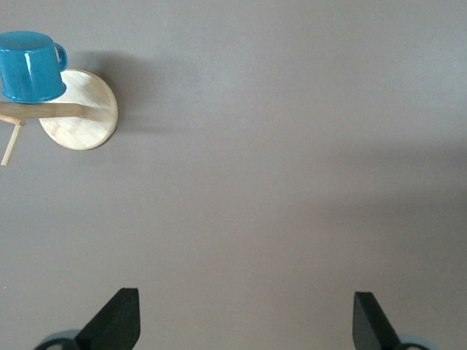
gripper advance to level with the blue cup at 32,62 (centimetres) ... 28.8
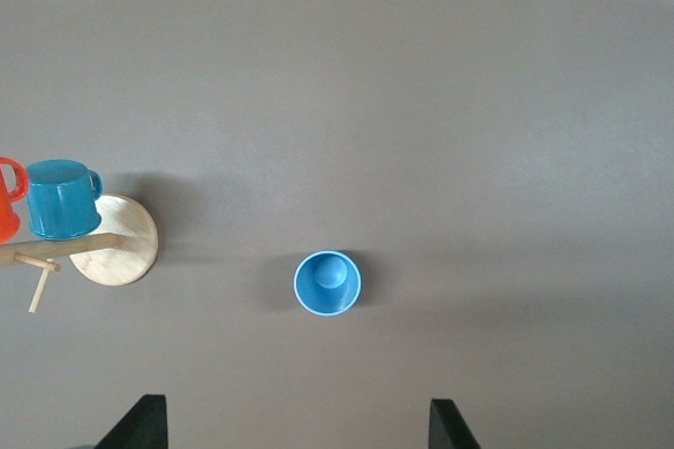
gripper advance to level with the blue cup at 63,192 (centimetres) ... 32.1
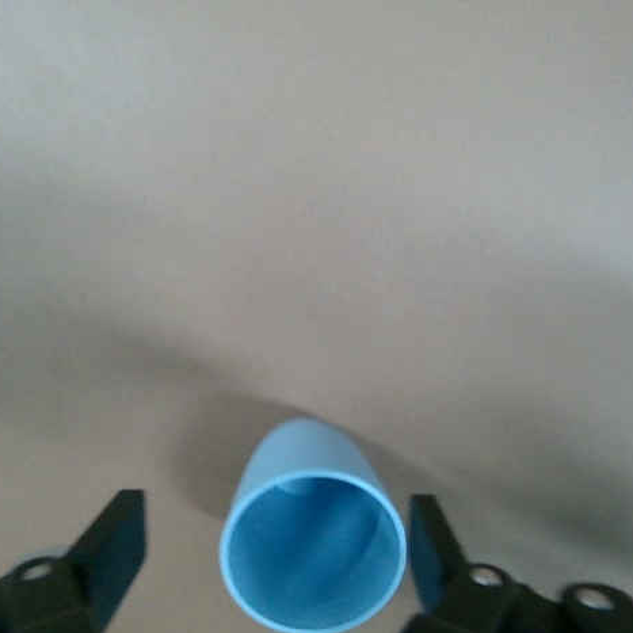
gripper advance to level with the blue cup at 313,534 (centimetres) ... 12.4
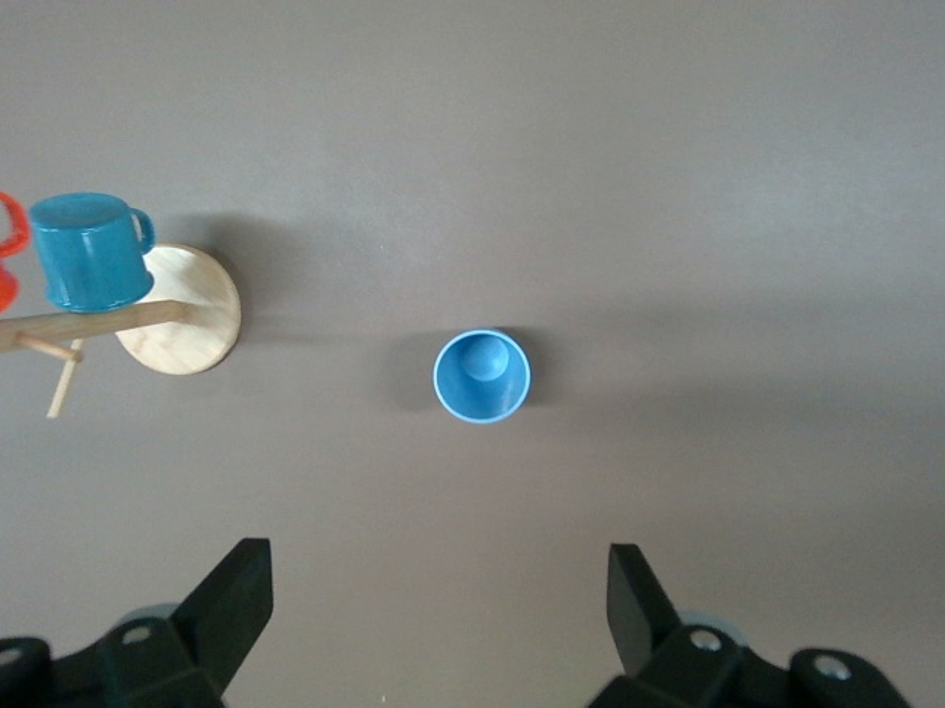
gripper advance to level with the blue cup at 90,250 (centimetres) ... 25.8
